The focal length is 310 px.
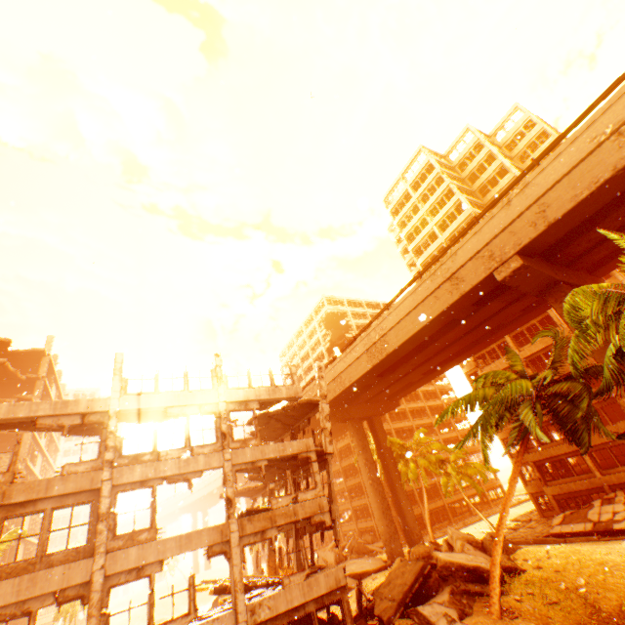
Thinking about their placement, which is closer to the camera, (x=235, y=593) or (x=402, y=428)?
(x=235, y=593)

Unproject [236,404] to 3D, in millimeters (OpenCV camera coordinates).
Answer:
(-4231, 5159, 17469)

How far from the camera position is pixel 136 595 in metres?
69.6

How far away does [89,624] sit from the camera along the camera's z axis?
34.8 feet

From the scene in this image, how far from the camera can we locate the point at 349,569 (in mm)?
27594

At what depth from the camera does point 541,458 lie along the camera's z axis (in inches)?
1209

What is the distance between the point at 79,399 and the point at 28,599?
6.87 m

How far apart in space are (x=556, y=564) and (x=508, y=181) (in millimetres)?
40197

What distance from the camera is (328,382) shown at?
107 ft

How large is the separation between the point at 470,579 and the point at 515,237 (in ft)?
59.9

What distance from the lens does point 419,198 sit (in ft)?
153

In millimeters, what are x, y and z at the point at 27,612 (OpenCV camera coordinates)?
(-9401, 9917, 10320)

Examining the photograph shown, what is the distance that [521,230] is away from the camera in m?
17.3

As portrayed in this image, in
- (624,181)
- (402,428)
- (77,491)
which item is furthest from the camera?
(402,428)

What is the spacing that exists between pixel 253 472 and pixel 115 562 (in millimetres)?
9459

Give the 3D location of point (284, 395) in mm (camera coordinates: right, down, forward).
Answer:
(-1692, 5077, 19000)

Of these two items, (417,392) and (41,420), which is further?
(417,392)

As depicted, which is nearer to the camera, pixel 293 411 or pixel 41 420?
pixel 41 420

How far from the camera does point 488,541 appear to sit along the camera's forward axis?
21000 mm

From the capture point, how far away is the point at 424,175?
157 feet

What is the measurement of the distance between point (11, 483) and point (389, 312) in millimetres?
23297

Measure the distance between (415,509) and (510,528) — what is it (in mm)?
14040

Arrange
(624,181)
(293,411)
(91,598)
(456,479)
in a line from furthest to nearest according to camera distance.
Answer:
(456,479) → (293,411) → (624,181) → (91,598)
